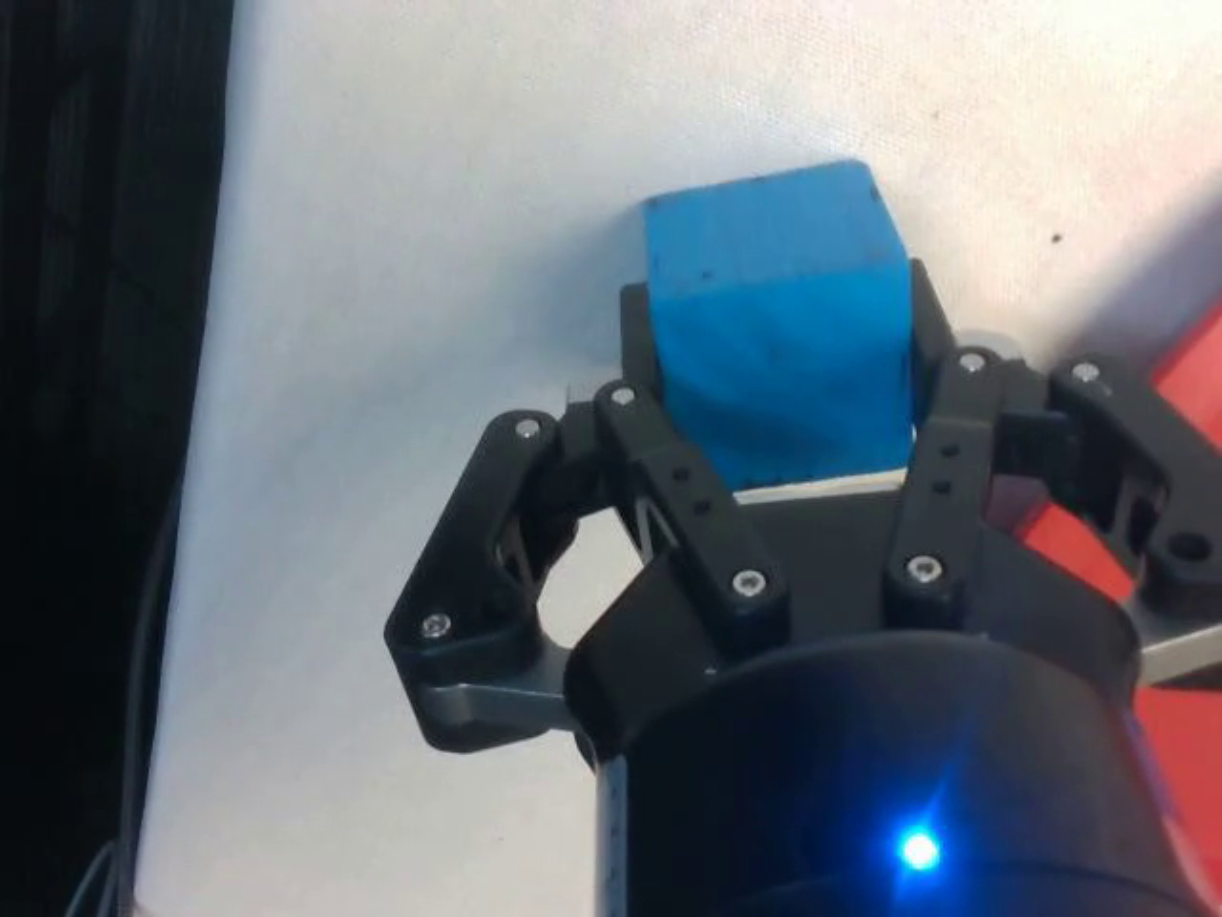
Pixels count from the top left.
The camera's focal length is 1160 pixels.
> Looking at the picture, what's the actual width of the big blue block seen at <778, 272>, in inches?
I'd estimate 1.8 inches.
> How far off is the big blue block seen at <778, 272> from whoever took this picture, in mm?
213 millimetres from the camera.
